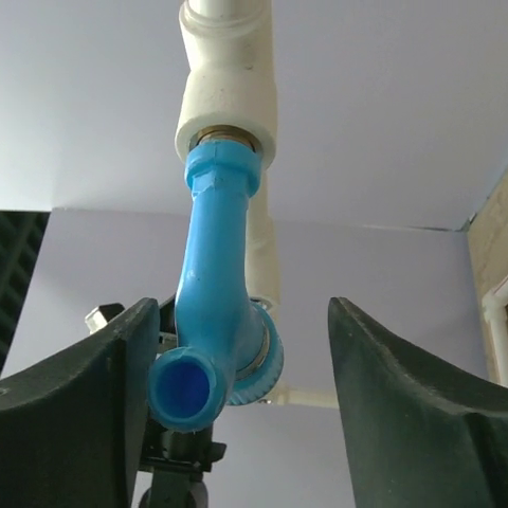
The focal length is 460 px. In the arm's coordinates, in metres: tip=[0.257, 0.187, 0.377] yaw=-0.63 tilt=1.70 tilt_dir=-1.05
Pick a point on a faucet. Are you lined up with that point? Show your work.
Faucet: pixel (215, 265)
Spot straight below the gripper: right of the picture
Gap right in the picture ≈ -0.003 m
Gap up in the picture ≈ -0.017 m
Picture right, in the arm's axes = (cos(yaw), sin(yaw)) = (cos(-0.63), sin(-0.63)) = (0.808, -0.589)
Picture up, in the arm's axes = (-sin(yaw), cos(yaw)) = (0.589, 0.808)
Move = gap right × picture right + gap up × picture up = -0.003 × (0.808, -0.589) + (-0.017) × (0.589, 0.808) = (-0.012, -0.012) m
Goal = tip + move = (0.257, 0.187) + (-0.012, -0.012) = (0.245, 0.175) m
Distance to move = √((-0.012)² + (-0.012)²) = 0.017 m
Lined up (within 0.02 m)? 0.017 < 0.02, so yes
